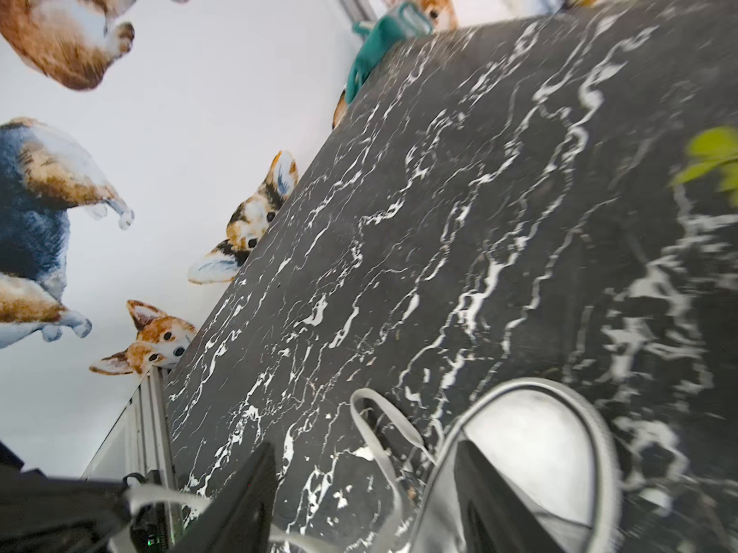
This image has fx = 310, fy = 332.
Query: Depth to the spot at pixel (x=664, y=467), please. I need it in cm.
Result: 16.7 cm
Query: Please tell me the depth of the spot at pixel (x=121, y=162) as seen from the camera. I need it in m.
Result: 0.466 m
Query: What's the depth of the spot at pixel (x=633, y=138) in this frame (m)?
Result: 0.248 m
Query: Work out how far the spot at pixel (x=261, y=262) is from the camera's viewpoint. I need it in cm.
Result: 51.6 cm
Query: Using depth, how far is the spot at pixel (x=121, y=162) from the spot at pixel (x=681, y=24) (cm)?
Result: 66.9 cm
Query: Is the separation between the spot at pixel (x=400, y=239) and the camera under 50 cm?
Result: yep
